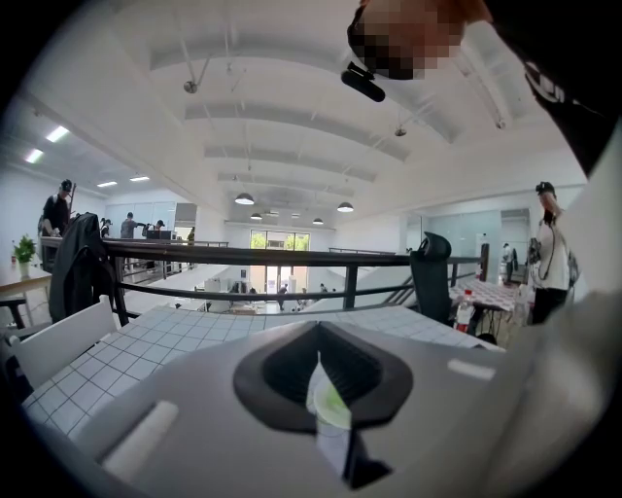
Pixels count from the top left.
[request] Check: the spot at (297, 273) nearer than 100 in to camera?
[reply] No.
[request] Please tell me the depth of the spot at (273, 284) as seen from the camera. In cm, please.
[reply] 557 cm.
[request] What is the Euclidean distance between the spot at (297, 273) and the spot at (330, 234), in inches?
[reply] 86 in.
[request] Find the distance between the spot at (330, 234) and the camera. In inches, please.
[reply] 246 in.
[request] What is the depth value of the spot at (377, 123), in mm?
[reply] 2378 mm.
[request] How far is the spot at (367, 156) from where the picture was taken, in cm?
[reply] 348 cm.
